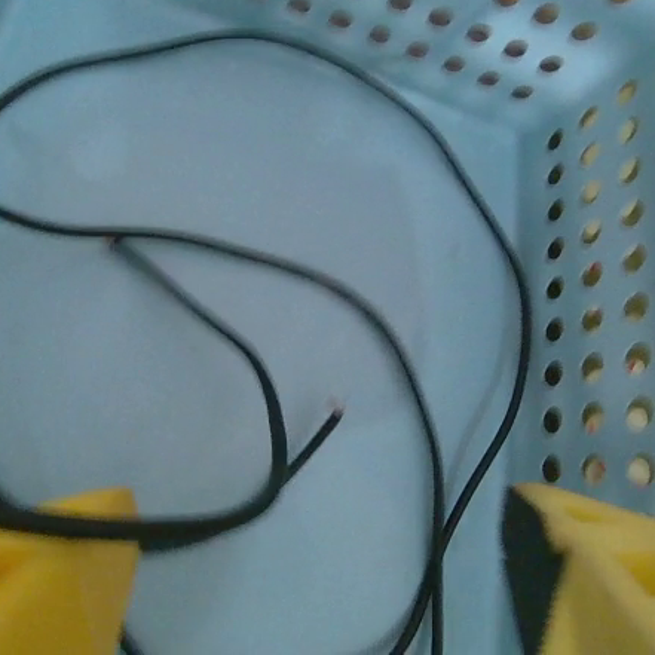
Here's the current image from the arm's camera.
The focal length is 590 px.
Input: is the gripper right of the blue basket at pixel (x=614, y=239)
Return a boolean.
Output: False
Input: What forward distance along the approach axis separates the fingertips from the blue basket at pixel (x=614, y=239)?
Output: Around 10.0 centimetres
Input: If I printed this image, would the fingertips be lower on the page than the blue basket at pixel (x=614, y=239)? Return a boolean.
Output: True
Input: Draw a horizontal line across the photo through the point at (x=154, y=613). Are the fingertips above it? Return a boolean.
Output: True
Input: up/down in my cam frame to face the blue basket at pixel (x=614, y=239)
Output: Up
